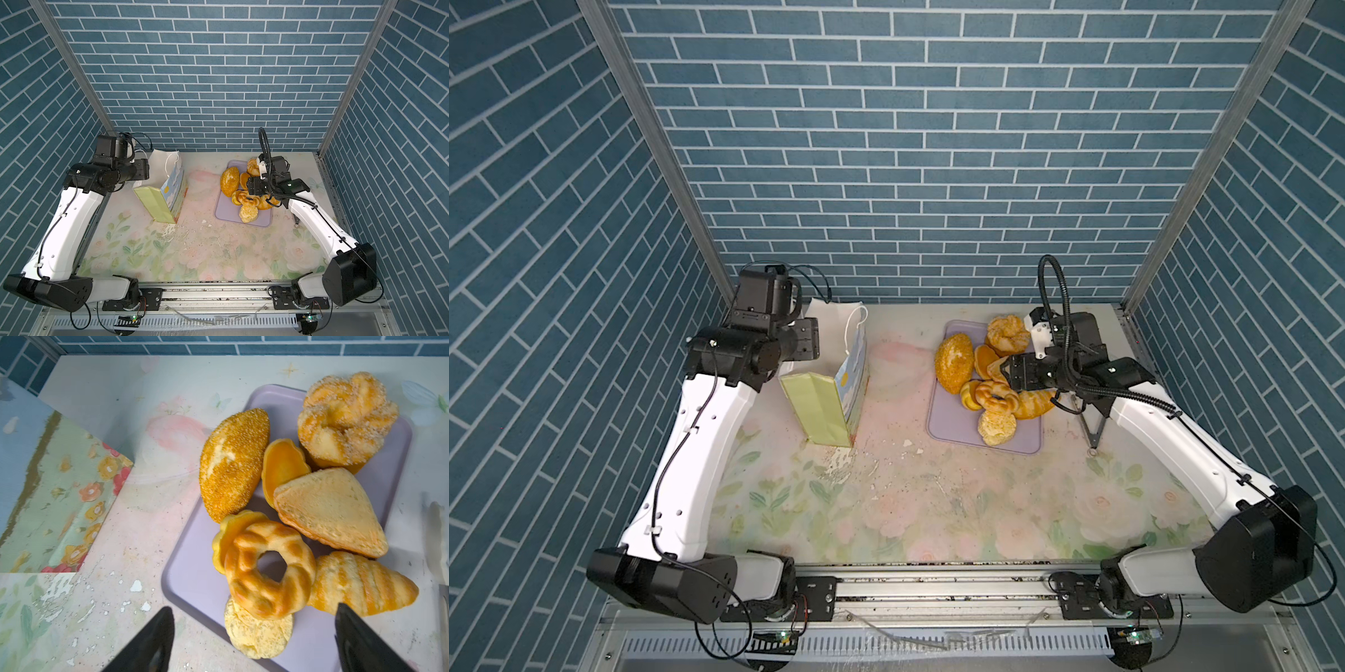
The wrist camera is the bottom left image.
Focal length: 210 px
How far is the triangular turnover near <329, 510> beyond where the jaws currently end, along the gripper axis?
0.161m in the pointing direction.
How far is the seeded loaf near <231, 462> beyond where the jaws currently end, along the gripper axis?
0.211m in the pointing direction.
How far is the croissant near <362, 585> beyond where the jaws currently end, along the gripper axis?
0.096m in the pointing direction.
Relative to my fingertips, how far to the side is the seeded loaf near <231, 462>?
0.023m left or so.
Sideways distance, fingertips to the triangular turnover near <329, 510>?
My estimate is 0.101m right.
